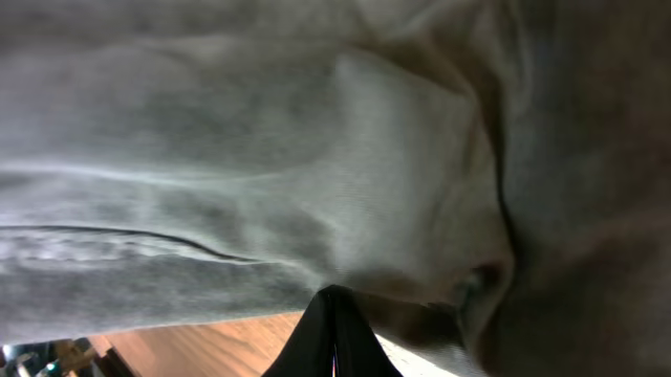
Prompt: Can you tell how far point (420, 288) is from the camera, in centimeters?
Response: ~9.2 cm

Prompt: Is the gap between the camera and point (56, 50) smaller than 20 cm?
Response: Yes

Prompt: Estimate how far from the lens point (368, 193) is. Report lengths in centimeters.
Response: ~8.8 cm

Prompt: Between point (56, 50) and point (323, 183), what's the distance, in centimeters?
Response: ~9.5 cm

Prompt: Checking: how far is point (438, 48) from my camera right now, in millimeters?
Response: ~79 mm

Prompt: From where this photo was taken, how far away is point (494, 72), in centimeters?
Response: ~7.6 cm

